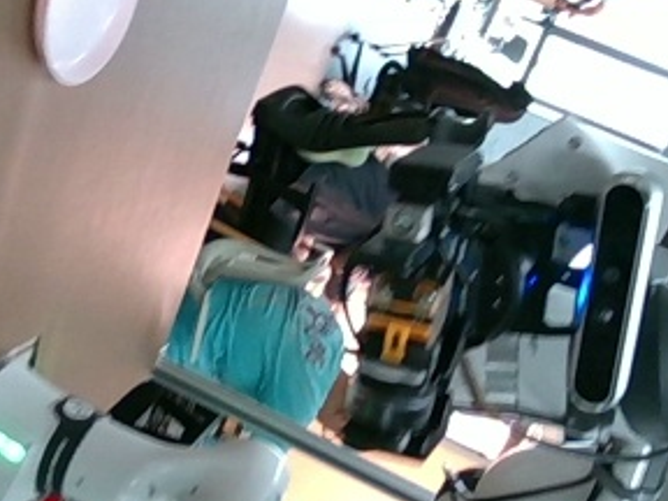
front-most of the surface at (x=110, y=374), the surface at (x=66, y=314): surface at (x=66, y=314)
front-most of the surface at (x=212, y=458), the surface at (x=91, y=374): surface at (x=212, y=458)
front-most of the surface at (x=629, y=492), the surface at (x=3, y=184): surface at (x=629, y=492)
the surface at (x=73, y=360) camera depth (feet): 4.4
